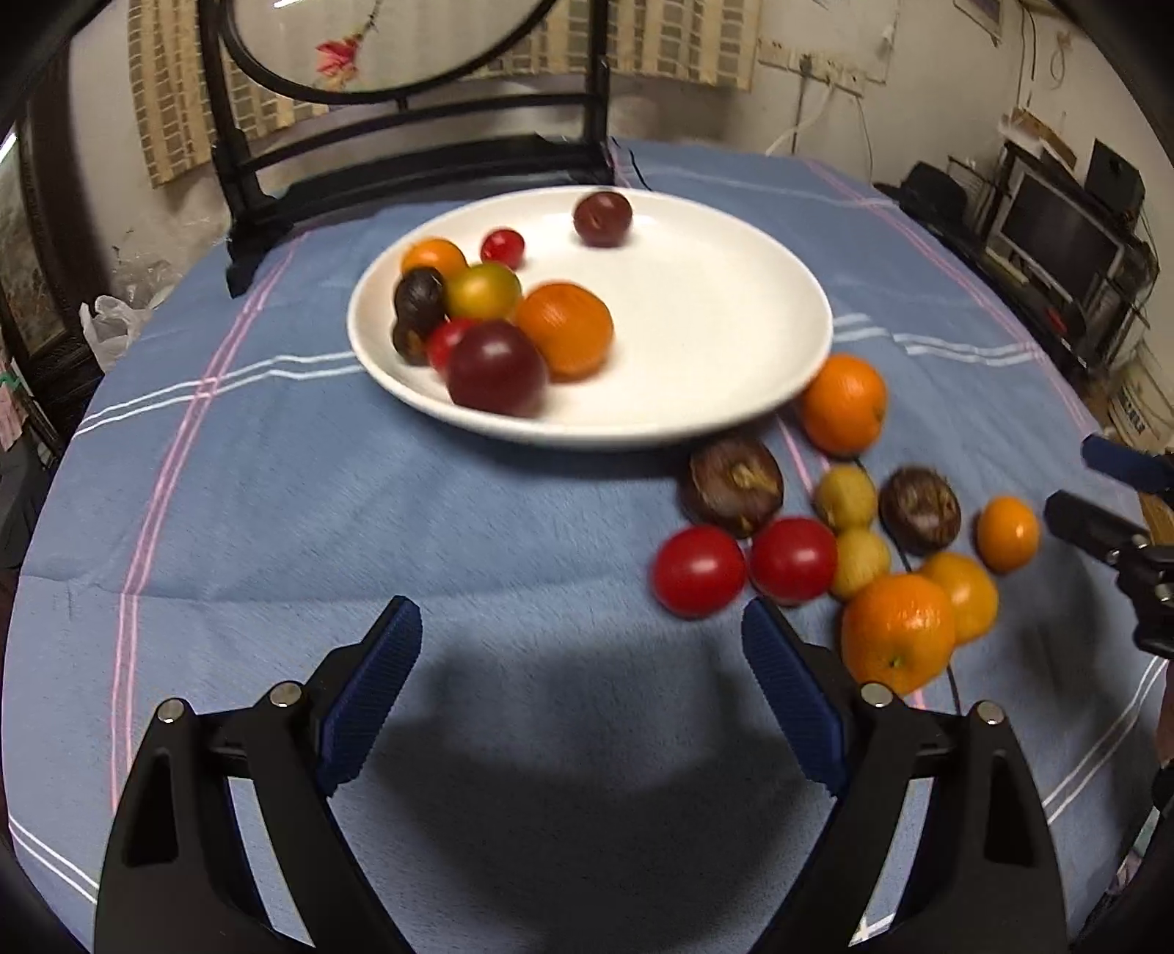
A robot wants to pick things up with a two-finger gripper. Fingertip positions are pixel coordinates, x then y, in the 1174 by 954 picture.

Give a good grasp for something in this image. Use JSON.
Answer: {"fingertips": [[667, 518], [719, 652]]}

